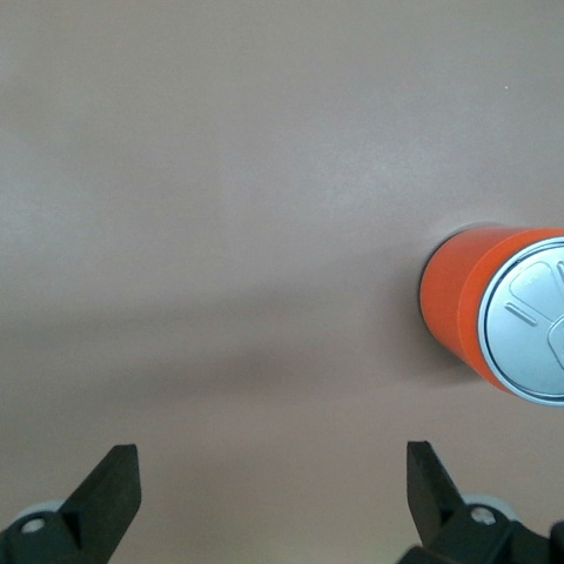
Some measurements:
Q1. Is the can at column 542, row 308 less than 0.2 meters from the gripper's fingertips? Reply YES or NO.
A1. NO

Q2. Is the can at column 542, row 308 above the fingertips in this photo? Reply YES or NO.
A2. YES

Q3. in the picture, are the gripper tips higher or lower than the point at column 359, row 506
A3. higher

